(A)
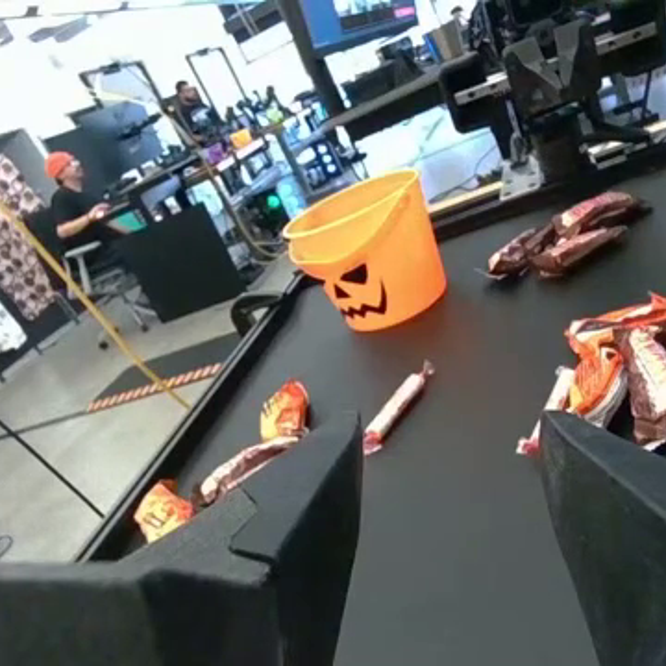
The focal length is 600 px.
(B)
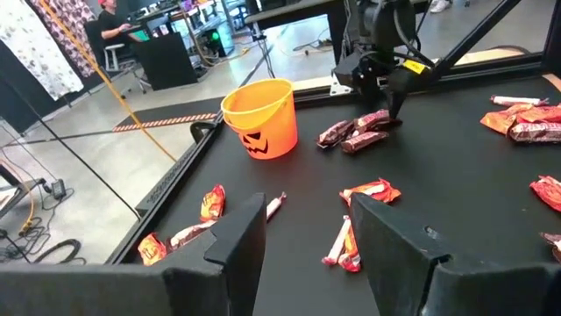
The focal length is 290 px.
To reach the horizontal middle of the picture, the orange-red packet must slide left.
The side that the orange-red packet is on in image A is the left.
